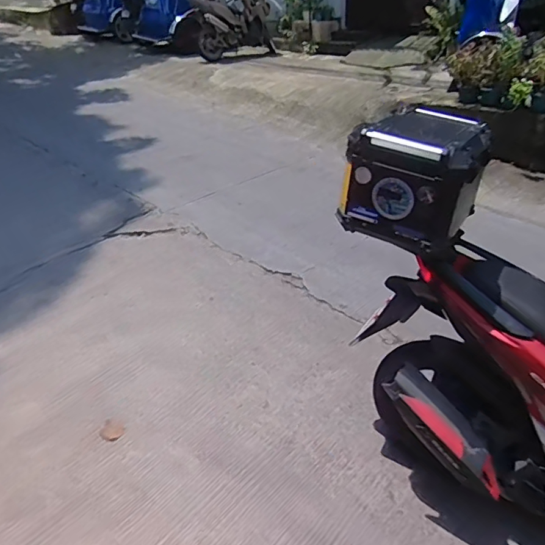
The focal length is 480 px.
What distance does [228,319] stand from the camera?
7.903ft

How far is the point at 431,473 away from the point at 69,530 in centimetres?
121.9

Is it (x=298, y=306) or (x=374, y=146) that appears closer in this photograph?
(x=374, y=146)

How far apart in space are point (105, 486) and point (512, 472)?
135.7 cm

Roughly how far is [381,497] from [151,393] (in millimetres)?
982

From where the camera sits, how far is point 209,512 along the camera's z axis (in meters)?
1.647

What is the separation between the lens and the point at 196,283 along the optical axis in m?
2.574

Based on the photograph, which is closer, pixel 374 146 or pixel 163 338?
pixel 374 146

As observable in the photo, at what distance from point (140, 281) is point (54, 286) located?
424 mm

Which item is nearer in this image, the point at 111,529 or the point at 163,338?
the point at 111,529

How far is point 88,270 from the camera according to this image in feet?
8.695

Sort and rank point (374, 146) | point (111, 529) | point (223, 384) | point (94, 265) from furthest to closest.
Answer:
point (94, 265)
point (223, 384)
point (111, 529)
point (374, 146)

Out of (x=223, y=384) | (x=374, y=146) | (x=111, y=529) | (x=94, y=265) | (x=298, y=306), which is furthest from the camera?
(x=94, y=265)

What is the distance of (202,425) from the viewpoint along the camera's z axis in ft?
6.373

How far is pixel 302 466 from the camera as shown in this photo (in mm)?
1772

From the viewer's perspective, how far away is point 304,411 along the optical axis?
195.6 centimetres

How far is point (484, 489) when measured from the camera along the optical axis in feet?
4.730

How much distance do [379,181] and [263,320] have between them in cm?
128.9

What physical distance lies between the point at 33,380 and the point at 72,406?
0.275 metres

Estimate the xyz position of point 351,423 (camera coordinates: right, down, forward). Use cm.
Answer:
(31.9, 60.3, 192.1)

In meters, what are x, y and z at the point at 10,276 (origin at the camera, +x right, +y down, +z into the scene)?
(-1.400, 0.016, 2.649)

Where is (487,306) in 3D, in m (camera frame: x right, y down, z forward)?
(0.605, 0.097, 1.311)

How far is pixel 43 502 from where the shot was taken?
170.8cm
